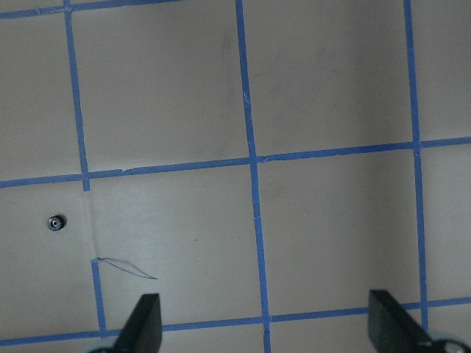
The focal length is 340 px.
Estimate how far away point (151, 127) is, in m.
0.498
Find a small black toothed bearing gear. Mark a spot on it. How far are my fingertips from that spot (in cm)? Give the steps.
Where the fingertips would meet: at (262, 299), depth ≈ 16.0 cm
Small black toothed bearing gear: at (56, 222), depth ≈ 50.3 cm
Forward = object depth − fingertip depth = 50.3 − 16.0 = 34.3 cm
Right of the fingertips ≈ -27.8 cm
Down from the fingertips ≈ 1.0 cm
Straight-line distance = √(forward² + right² + down²) = √(34.3² + (-27.8)² + 1.0²) = 44.2 cm
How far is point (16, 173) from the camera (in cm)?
50.2
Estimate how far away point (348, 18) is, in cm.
48.6
